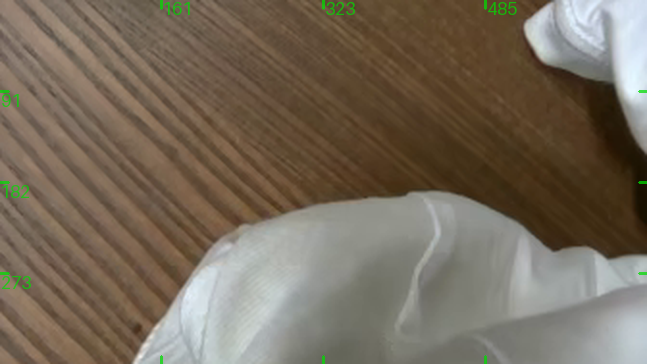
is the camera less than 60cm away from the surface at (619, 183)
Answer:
Yes
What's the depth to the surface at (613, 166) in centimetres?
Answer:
It's roughly 22.6cm from the lens.
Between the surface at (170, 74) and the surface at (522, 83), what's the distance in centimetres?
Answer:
The distance is about 11.8cm.
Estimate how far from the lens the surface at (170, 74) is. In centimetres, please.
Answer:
Close to 20.2cm.
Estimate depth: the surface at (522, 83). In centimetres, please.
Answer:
Roughly 22.1cm.
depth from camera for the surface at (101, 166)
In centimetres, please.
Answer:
Its depth is about 19.9cm.
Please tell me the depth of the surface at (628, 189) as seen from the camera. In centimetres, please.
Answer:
Maybe 22.7cm.
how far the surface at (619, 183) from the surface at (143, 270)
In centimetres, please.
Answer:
Estimated: 16.3cm.
